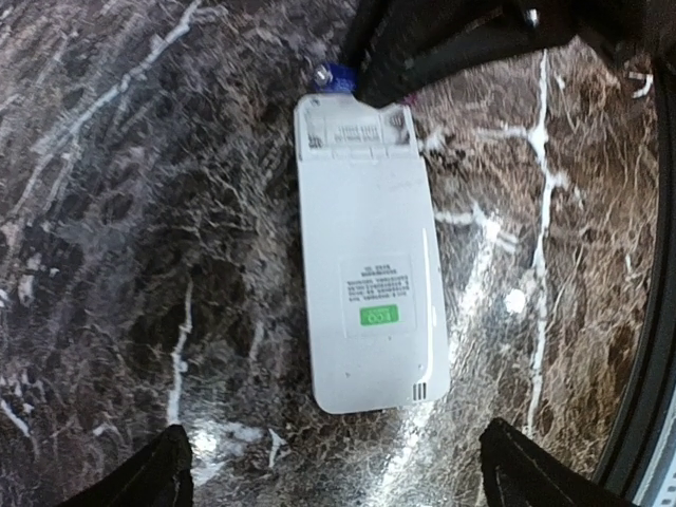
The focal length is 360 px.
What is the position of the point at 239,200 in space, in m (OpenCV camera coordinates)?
(-0.040, -0.025, 0.158)

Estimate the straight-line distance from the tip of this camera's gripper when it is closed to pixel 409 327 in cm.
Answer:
5.8

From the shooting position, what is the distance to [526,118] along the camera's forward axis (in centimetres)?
17.6

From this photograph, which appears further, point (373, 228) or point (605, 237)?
point (605, 237)

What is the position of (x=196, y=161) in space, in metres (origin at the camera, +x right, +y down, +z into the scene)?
(-0.062, -0.044, 0.160)

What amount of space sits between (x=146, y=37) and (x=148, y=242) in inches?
5.08

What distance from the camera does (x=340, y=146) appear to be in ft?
0.490

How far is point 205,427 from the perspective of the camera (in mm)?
140

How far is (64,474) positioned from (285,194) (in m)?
0.186

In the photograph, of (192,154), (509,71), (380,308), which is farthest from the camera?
(509,71)

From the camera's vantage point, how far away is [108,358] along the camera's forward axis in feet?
0.466

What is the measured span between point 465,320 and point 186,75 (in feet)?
0.615

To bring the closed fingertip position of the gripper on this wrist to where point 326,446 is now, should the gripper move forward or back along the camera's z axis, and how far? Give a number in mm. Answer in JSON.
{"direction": "forward", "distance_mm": 50}

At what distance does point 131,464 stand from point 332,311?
0.088 m

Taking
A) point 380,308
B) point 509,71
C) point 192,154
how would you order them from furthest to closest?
point 509,71 → point 192,154 → point 380,308

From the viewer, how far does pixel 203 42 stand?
0.565ft

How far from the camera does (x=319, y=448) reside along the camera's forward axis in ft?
0.466

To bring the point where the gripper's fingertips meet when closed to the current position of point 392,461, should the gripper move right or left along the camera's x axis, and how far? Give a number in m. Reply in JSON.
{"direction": "right", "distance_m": 0.026}

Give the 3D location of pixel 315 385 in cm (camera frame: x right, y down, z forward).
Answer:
(-0.5, 4.9, 13.0)

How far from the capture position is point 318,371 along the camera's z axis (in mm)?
131

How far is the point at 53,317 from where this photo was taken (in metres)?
0.143

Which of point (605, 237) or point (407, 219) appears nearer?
point (407, 219)

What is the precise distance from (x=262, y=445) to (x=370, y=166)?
12.7 centimetres

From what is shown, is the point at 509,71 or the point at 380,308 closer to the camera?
the point at 380,308

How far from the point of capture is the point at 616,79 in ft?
0.629

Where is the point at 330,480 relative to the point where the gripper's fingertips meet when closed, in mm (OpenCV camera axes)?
(-2, 46, 47)

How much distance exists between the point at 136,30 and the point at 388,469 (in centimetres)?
27.8
